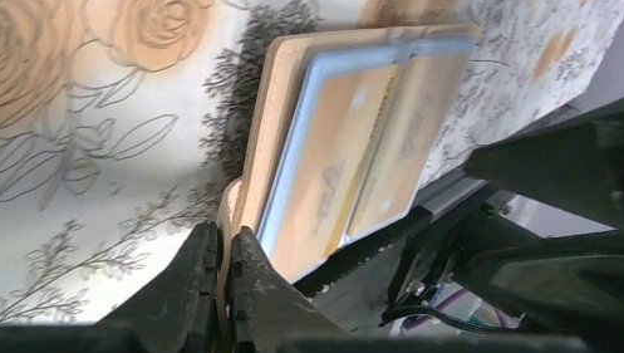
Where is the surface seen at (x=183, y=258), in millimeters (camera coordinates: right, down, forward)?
(-27, 17, 111)

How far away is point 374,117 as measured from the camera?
21.4cm

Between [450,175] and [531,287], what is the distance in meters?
0.186

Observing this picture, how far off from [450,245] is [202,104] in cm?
30.9

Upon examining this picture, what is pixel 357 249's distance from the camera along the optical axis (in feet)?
1.017

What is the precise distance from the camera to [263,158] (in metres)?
0.168

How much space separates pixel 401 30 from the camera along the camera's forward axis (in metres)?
0.202

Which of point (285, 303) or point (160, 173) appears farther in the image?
point (160, 173)

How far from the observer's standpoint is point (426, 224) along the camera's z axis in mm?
367

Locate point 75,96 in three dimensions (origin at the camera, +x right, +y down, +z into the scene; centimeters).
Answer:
(-5.1, -1.7, 10.9)

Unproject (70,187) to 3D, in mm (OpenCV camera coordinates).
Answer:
(-56, 3, 119)

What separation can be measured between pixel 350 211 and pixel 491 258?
0.206 ft

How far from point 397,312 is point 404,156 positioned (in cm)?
16.9

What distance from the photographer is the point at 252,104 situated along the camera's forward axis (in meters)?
0.161

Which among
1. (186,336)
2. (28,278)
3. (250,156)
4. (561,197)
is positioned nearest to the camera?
(186,336)

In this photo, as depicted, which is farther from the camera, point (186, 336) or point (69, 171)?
point (69, 171)

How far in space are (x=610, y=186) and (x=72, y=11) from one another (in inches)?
9.46

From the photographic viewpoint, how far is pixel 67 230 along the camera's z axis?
0.125m

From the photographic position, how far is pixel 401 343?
35mm

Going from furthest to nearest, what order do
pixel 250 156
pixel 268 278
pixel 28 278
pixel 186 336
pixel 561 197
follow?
pixel 561 197 > pixel 250 156 > pixel 28 278 > pixel 268 278 > pixel 186 336

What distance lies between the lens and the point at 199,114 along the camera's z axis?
0.144 metres

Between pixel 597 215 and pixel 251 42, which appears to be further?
pixel 597 215

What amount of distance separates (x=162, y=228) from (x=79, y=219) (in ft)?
0.103
